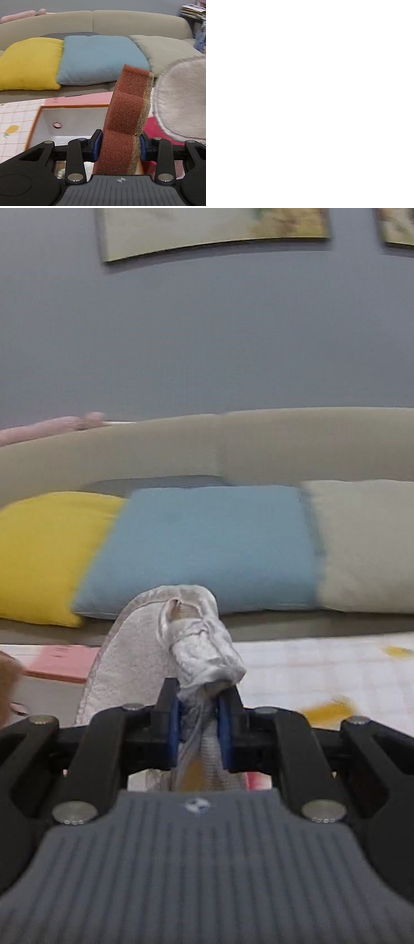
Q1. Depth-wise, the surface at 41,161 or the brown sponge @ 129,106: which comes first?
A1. surface at 41,161

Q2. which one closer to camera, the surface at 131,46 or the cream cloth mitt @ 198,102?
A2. cream cloth mitt @ 198,102

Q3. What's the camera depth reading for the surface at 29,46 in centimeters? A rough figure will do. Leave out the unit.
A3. 74

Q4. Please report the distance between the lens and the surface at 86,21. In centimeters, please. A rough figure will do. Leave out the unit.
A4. 113

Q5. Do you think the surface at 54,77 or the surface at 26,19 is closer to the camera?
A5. surface at 54,77

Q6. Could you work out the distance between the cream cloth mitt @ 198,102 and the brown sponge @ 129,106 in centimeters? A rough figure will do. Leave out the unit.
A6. 13

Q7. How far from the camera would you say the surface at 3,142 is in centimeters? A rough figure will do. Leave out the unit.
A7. 41

